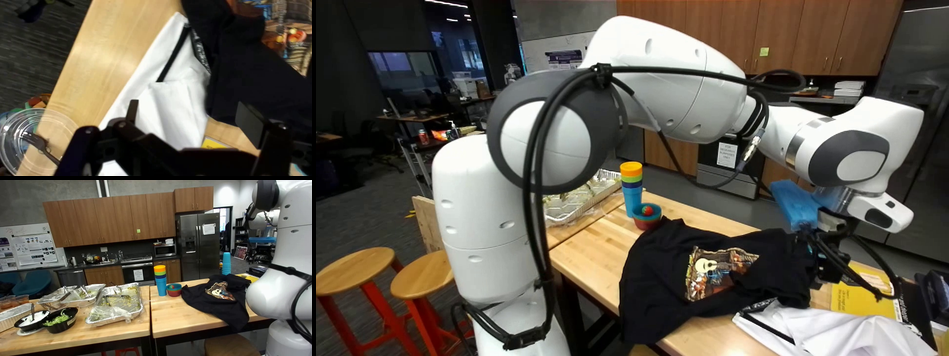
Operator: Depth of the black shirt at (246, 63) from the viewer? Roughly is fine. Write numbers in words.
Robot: Thirty-two centimetres.
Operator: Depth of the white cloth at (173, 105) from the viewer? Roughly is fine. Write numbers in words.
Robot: Thirty-six centimetres.
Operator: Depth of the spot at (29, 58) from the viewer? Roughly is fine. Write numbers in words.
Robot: One hundred twenty-eight centimetres.
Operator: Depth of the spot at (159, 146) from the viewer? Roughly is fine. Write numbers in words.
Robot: Nine centimetres.
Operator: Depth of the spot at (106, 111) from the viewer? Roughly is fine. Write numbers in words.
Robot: Thirty-eight centimetres.
